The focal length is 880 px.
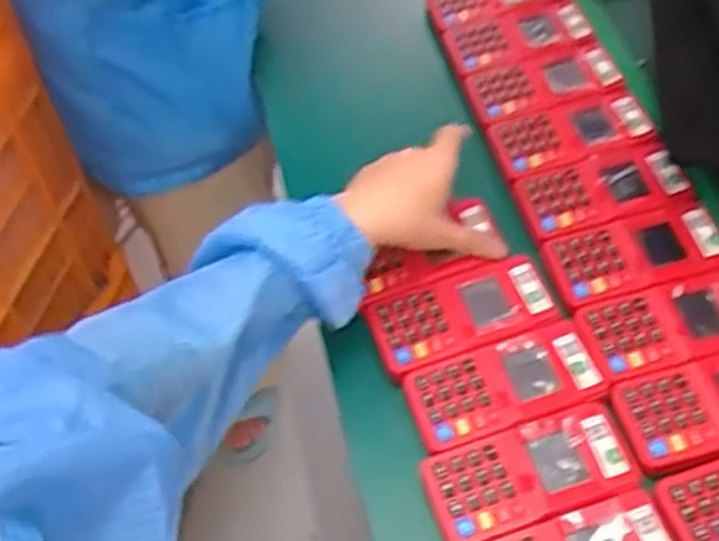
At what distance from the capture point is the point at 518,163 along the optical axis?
2.232 feet

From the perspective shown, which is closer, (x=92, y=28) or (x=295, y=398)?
(x=92, y=28)

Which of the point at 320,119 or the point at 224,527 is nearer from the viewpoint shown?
the point at 320,119

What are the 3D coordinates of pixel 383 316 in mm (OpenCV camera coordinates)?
(17, 32, 598)

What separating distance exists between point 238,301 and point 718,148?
33.8 cm

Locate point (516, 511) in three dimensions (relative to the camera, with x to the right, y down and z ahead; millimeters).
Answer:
(93, 142, 509)

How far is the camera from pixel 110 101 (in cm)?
89.9

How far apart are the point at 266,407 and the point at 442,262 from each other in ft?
2.562

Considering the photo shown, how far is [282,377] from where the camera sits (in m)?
1.343

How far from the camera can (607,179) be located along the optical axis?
658 millimetres

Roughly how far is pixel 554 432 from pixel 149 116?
0.588m

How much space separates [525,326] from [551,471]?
0.337 ft

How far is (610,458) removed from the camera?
1.705 ft

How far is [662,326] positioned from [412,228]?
17.8 cm

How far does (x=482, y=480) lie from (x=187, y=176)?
639 millimetres

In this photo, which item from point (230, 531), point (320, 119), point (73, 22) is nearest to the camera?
point (73, 22)

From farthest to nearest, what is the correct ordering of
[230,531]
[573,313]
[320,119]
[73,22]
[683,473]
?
[230,531]
[320,119]
[73,22]
[573,313]
[683,473]

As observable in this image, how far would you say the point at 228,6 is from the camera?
77.2 cm

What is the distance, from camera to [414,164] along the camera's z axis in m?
0.581

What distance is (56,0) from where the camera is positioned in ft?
2.422

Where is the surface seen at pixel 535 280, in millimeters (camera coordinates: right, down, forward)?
(121, 7, 601)

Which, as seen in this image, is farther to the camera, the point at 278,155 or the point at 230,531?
the point at 230,531

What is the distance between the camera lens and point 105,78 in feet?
2.823
